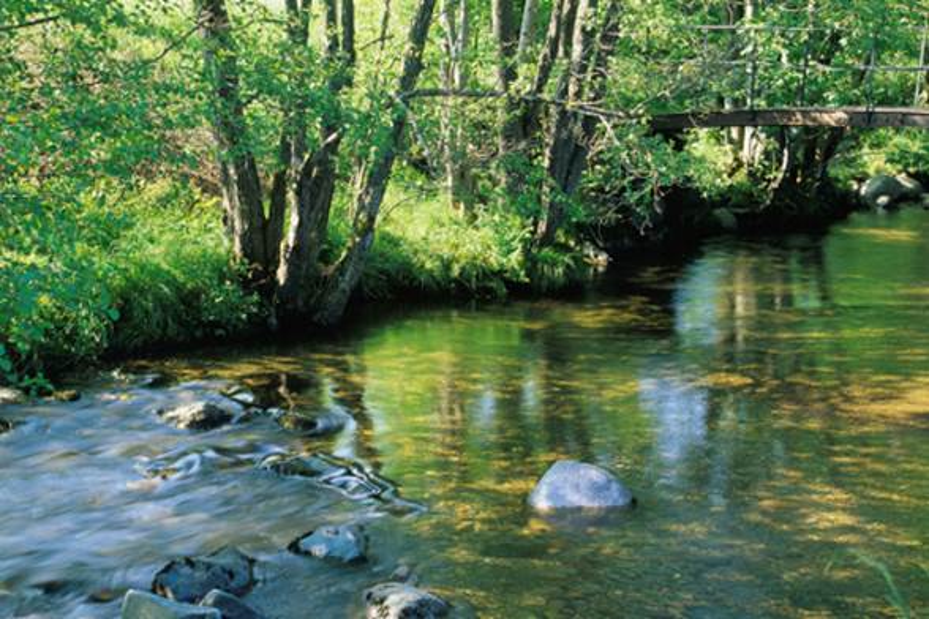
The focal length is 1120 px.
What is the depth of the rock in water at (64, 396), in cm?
1193.0
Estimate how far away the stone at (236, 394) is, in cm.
1220.7
